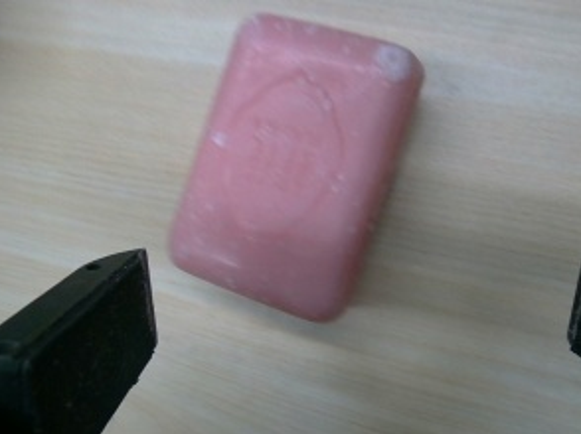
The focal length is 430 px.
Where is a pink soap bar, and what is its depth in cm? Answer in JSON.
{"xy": [293, 170], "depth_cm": 11.4}
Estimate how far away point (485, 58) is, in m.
0.134
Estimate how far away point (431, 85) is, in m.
0.137
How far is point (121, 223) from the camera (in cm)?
15.7
